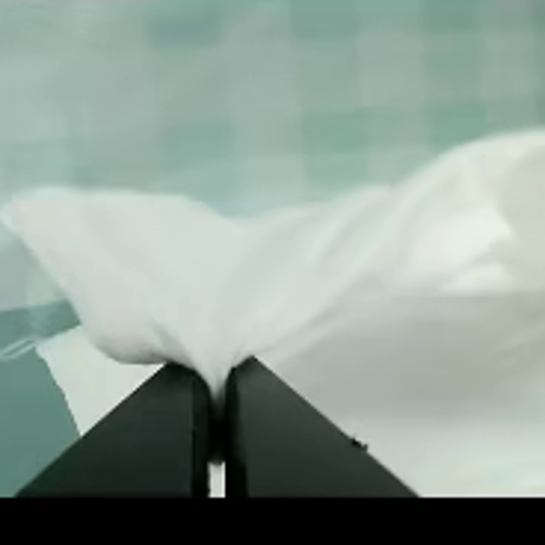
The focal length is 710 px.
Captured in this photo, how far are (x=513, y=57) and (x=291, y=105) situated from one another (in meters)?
0.148

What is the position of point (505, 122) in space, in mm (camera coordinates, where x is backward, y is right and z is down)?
(-432, 138, -89)

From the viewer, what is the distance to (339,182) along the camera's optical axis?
0.393 meters

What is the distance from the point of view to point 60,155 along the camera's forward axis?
336 mm

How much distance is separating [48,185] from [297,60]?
148 mm

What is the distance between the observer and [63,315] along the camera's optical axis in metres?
0.340

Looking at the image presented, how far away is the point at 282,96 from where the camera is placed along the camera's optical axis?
1.241ft

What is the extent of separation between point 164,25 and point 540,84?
233 millimetres

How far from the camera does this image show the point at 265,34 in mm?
373

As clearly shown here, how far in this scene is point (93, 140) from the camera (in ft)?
1.122

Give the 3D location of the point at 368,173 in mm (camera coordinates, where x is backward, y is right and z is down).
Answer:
(-399, 53, -55)

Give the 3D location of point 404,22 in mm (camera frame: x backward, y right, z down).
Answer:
(-404, 74, -141)

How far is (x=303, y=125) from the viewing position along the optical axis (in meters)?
0.383

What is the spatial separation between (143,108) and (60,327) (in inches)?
4.57

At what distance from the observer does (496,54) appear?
1.402ft

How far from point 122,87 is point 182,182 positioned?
5.5cm

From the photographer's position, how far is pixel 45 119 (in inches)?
13.11

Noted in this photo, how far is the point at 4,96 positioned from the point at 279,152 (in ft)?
0.465
